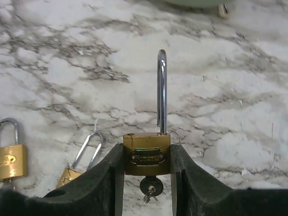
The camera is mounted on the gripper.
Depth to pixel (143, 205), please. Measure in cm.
Close to 25.5 cm.
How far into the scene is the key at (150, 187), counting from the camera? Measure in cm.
Around 14.8 cm.
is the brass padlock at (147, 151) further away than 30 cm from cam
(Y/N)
N
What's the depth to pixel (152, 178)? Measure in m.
Around 0.147 m.
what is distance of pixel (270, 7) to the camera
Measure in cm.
Pixel (270, 7) sits about 35.1 cm away.
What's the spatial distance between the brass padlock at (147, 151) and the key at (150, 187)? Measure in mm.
Just about 27 mm.
